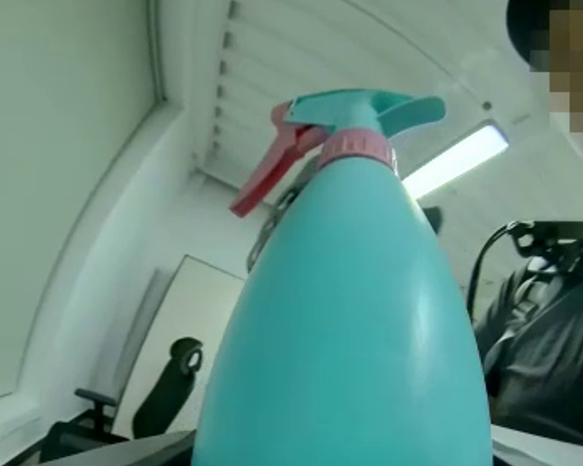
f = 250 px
**Question:** How far back from the lens is the surface at (x=148, y=409)? Give it in m.
**Answer:** About 1.09 m

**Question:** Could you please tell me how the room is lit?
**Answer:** A bright rectangular ceiling light is on, and the room looks well lit.

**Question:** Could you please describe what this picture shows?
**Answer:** A teal spray bottle with a pink trigger and collar stands close to the camera in a white-walled room, with an office chair, a pale board and part of a person in dark clothing behind it.

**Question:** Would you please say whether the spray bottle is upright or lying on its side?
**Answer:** The spray bottle is upright.

**Question:** Depth-wise, the surface at (x=245, y=114) or the bottle seen at (x=342, y=413): which comes first?
**Answer:** The bottle seen at (x=342, y=413)

**Question:** depth of the surface at (x=443, y=176)
Give it in m.
**Answer:** About 1.48 m

